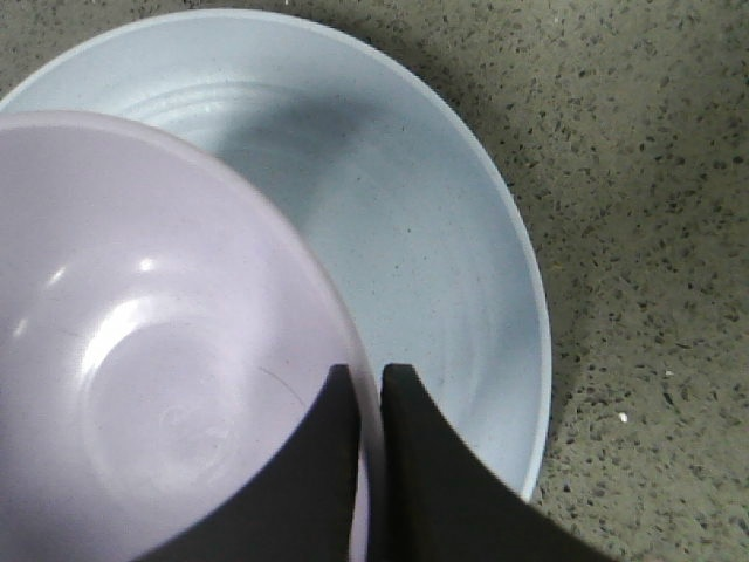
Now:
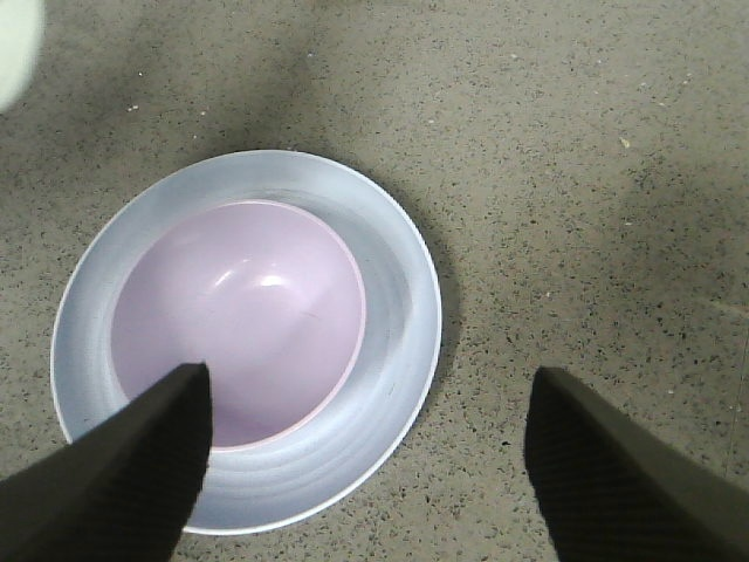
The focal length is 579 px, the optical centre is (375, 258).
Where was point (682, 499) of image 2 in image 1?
on the gripper
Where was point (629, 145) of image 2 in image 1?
out of view
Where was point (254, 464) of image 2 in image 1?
out of view
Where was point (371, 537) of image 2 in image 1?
out of view
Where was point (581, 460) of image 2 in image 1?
on the gripper
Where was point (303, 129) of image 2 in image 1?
out of view
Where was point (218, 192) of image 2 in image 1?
[139, 92]
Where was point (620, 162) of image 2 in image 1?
out of view
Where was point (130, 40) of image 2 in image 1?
out of view
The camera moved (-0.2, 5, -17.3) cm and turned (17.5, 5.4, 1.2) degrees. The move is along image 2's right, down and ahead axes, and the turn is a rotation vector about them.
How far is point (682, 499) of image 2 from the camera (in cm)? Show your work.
Match in image 1: it moves with the camera, so can't triangulate
Depth ≈ 7.2 cm
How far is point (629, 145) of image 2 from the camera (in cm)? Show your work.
Match in image 1: out of view, so can't triangulate
Depth ≈ 39.2 cm
